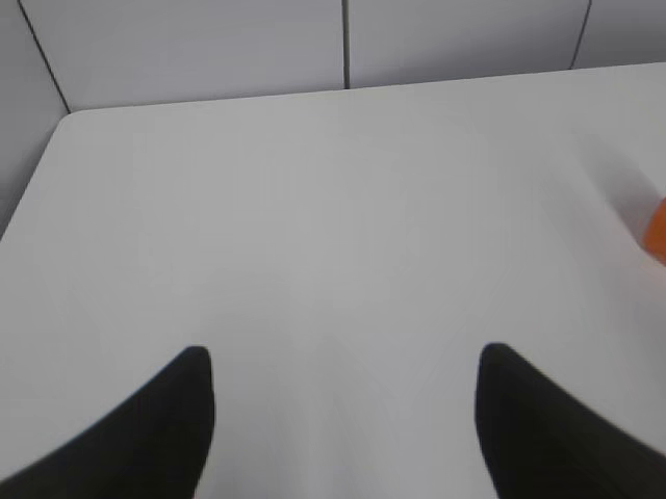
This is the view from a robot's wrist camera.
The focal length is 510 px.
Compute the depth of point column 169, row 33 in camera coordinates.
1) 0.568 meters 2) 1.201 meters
1) 0.568 meters
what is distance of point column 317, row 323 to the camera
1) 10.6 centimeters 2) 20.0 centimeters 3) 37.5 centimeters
3) 37.5 centimeters
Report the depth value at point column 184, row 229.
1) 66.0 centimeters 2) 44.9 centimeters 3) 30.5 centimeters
2) 44.9 centimeters
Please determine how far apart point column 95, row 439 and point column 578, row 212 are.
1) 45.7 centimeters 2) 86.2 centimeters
1) 45.7 centimeters
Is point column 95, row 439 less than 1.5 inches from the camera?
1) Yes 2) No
2) No
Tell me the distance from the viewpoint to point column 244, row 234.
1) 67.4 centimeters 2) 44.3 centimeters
2) 44.3 centimeters
